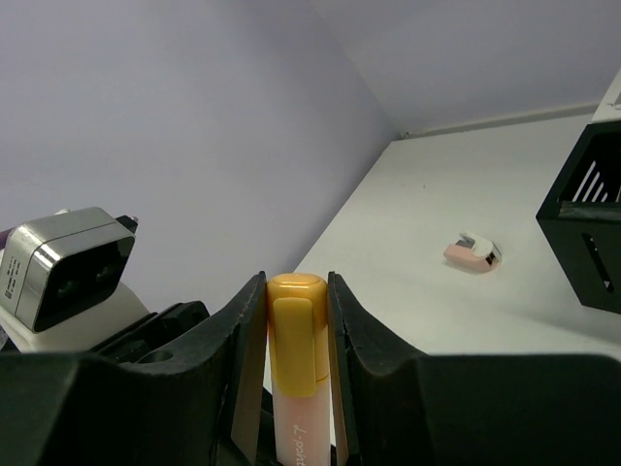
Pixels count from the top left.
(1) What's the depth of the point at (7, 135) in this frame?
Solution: 51.4 cm
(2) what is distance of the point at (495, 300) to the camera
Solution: 42.1 cm
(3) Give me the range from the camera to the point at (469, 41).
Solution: 59.1 cm
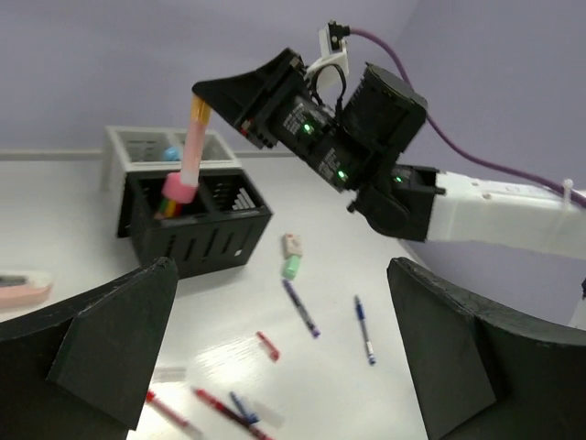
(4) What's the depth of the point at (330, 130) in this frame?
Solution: 35.2 cm
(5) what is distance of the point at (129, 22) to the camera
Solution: 56.1 cm
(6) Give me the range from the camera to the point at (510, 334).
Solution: 6.8 cm
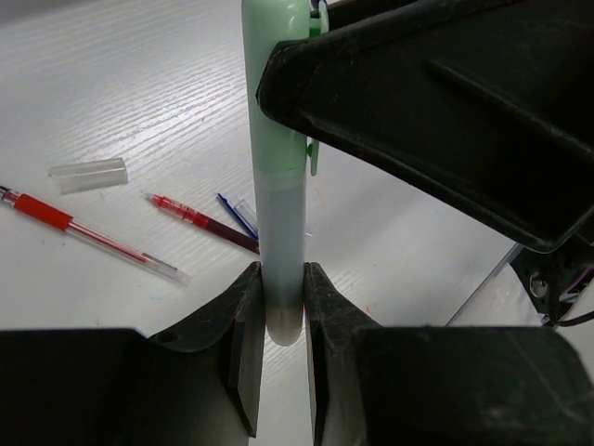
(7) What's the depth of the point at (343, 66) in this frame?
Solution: 7.2 cm
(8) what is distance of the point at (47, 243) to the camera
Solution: 22.0 cm
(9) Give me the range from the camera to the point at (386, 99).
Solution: 7.6 cm
